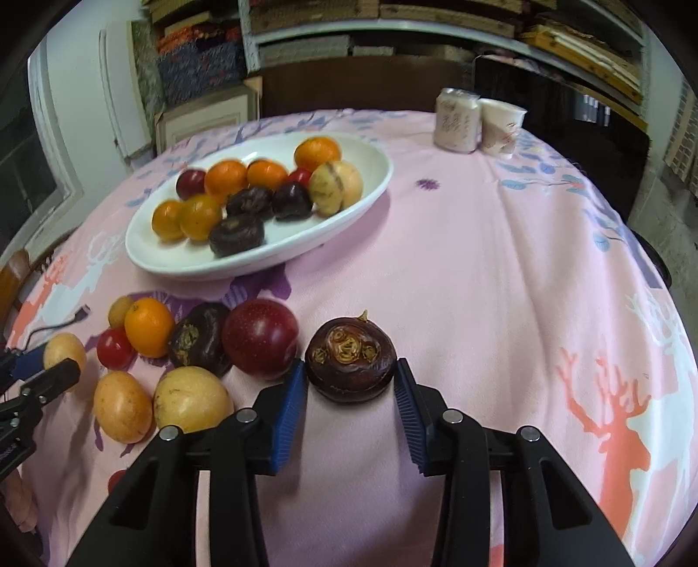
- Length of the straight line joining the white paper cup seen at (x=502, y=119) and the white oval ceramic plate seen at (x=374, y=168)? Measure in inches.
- 9.1 in
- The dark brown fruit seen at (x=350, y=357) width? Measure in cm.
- 3.9 cm
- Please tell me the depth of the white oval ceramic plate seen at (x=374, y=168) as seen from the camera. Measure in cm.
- 22.4 cm
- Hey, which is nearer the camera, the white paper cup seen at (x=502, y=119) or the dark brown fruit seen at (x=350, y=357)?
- the dark brown fruit
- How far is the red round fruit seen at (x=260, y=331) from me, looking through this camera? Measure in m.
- 0.113 m
